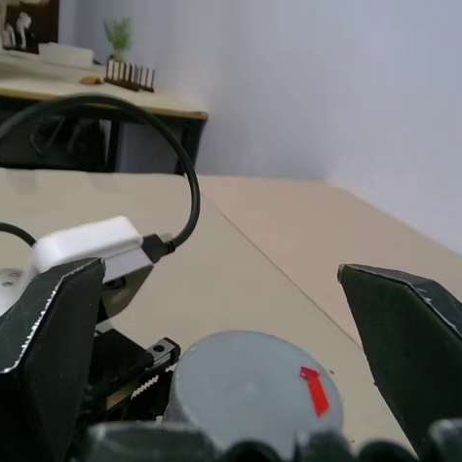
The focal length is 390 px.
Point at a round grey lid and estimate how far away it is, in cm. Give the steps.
Location: (239, 389)
Opposite edges: (175, 375), (342, 416)
Span in the image = √((342 − 175)² + (416 − 375)²) = 172 px
Physical span ≈ 5.1 cm
Distance = focal length × physical span ÷ span in the image = 390 × 5.1 ÷ 172 = 11.6 cm
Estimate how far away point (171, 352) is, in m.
0.206
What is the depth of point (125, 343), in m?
0.186
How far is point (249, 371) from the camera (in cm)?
12.2
